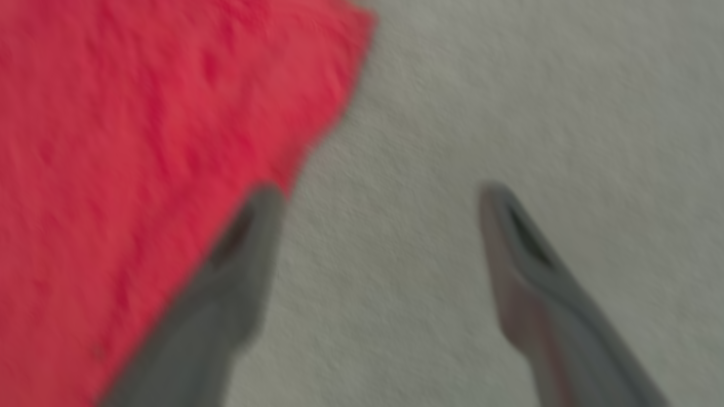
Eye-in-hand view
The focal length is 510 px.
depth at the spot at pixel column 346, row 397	21.9 centimeters
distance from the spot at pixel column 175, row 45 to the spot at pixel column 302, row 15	5.5 centimeters
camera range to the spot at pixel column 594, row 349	7.0 centimeters
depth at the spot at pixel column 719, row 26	25.0 centimeters
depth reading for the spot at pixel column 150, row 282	20.6 centimeters
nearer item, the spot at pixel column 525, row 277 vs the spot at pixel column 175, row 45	the spot at pixel column 525, row 277
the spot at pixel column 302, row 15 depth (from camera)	21.5 centimeters
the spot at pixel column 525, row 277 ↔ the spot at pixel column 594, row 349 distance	1.5 centimeters
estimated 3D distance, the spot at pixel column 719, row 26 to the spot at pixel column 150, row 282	30.1 centimeters
